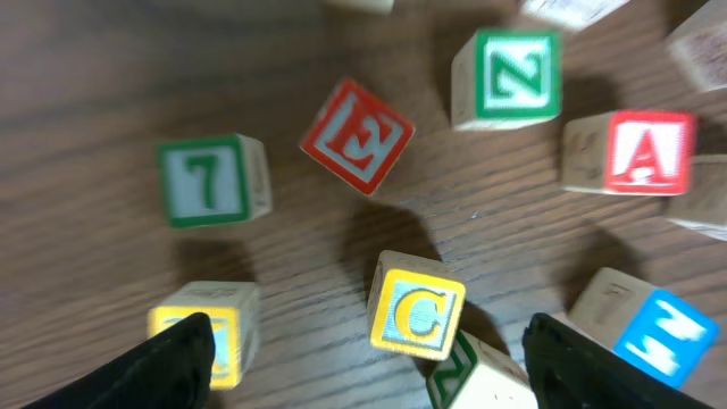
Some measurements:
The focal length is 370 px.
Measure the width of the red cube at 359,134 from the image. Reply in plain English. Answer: I'd say 29 mm.
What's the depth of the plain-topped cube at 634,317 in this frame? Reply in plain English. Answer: Estimated at 135 mm.
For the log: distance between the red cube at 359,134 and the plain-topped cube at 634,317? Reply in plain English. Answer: Close to 121 mm.
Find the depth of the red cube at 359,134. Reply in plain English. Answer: Roughly 125 mm.
